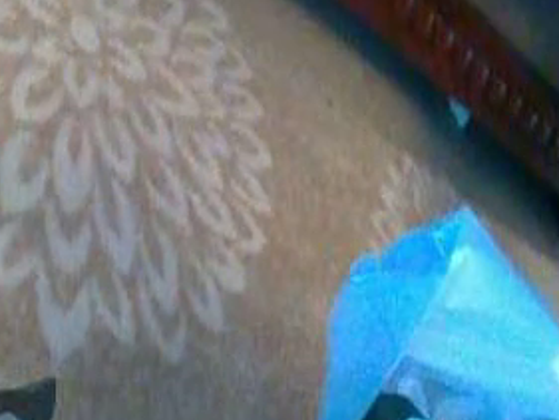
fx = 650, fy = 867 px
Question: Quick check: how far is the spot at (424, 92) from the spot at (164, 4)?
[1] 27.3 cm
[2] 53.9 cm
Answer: 2

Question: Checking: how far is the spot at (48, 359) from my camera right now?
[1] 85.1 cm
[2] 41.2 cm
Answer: 2

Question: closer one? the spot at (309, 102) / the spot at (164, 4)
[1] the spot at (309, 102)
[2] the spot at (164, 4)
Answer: 2

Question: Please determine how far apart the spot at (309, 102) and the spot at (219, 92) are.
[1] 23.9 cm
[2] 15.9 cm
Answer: 2

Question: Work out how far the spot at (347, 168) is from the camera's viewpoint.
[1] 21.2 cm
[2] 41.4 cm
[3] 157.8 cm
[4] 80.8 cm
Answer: 4

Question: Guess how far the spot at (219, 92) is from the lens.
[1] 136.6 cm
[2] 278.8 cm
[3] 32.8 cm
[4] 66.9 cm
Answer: 4

